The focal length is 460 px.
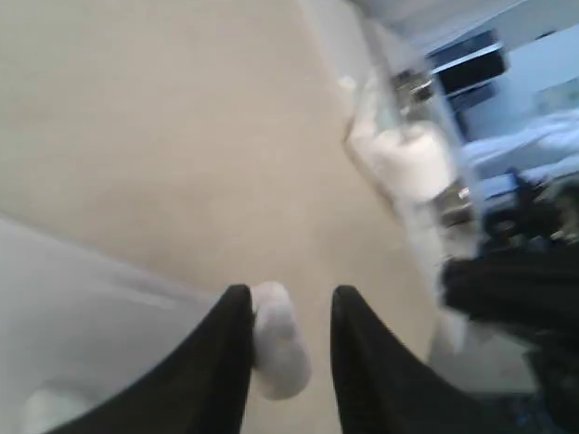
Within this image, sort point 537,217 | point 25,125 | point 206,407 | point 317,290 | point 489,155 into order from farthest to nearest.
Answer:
point 489,155
point 537,217
point 317,290
point 25,125
point 206,407

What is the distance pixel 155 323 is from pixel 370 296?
36.3 centimetres

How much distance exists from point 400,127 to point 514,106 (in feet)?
14.082

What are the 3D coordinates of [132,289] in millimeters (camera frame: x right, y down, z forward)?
(-94, 43, 275)

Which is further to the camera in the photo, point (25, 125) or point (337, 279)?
point (337, 279)

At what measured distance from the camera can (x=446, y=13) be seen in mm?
1643

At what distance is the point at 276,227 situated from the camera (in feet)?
1.485

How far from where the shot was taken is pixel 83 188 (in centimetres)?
27.6

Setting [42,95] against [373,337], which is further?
[42,95]

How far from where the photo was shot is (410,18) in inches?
61.38

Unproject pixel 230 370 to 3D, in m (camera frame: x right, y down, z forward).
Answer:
(-0.011, 0.029, 0.087)

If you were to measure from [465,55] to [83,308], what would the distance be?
473.7 centimetres

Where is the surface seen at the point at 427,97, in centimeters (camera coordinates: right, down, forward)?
(35.7, -30.9, 117.4)

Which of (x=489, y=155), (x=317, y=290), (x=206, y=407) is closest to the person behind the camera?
(x=206, y=407)

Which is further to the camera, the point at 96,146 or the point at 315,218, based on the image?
the point at 315,218

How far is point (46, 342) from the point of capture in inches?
8.79

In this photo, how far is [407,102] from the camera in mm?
1116

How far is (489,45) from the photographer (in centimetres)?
424.8

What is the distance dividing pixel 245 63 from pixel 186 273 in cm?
30.2

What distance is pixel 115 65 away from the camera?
341 mm

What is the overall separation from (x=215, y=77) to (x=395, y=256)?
0.419m

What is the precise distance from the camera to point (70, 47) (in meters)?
0.309

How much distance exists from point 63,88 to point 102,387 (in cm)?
18.4
